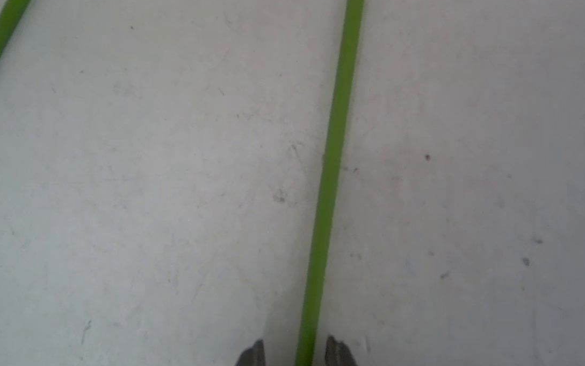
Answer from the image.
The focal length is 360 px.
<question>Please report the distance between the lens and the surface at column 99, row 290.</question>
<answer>about 112 mm</answer>
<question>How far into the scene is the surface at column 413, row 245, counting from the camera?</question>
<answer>about 98 mm</answer>
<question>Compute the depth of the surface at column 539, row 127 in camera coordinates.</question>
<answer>about 95 mm</answer>
